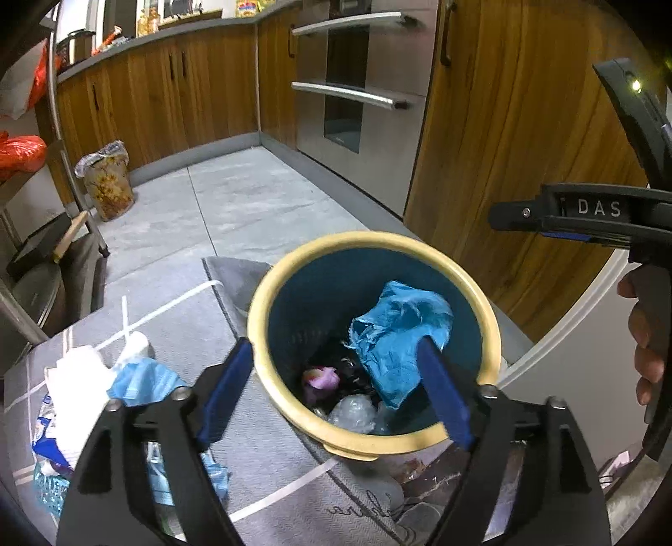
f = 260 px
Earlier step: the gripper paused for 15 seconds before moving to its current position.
Question: How far from the camera would you say the mat at x=261, y=454 is? Answer in cm. A rough figure will do. Answer in JSON.
Answer: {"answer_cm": 17}

Question: Distance between the surface at x=276, y=56 and the bin at x=308, y=301 please
Answer in cm. A rough figure will do. Answer in JSON.
Answer: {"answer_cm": 107}

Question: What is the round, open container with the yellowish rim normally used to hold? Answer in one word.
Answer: Trash

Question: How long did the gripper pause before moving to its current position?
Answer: 15 seconds

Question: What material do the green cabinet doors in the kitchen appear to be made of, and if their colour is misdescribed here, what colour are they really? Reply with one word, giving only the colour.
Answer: Brown

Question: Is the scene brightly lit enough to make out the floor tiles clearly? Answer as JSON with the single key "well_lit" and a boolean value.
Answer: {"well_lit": true}

